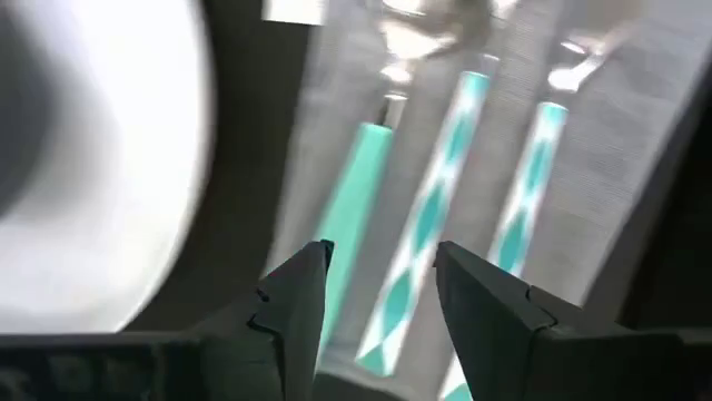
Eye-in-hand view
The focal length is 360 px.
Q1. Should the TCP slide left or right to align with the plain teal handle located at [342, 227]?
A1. Left.

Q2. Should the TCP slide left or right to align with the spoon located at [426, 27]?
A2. Right.

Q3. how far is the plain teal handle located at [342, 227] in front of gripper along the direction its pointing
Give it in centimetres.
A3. 3.8 cm.

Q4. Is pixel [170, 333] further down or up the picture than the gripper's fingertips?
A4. Down.

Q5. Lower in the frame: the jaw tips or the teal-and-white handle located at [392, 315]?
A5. The teal-and-white handle located at [392, 315].

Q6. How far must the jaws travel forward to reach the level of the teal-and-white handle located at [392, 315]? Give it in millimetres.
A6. 27 mm.

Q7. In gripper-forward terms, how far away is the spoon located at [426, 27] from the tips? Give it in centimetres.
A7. 4.7 cm.

